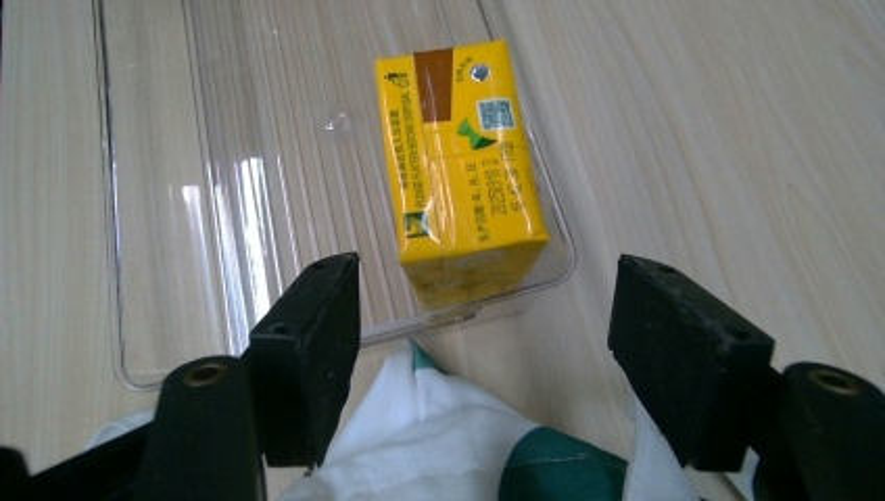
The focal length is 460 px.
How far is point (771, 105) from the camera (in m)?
0.258
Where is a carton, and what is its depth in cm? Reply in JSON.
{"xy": [460, 174], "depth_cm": 12.1}
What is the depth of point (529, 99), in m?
0.260
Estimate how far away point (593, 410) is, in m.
0.215
